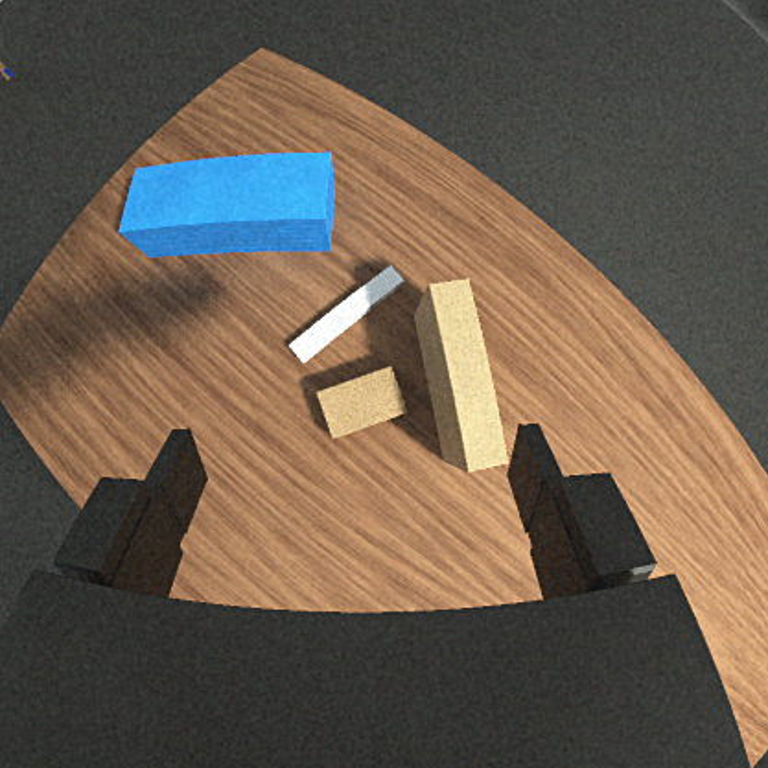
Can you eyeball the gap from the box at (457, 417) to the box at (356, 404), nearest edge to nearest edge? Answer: 2.9 cm
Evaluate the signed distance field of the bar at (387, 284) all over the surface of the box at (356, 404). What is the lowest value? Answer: 3.5 cm
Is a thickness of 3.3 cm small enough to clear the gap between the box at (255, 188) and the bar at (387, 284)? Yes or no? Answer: Yes
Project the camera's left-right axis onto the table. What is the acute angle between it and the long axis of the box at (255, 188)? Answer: 2 deg
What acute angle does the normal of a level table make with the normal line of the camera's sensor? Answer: 6 deg
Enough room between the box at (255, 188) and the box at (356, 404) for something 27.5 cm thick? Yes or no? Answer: No
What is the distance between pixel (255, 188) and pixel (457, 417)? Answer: 27.7 cm
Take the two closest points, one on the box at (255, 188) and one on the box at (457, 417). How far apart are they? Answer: 11.2 cm
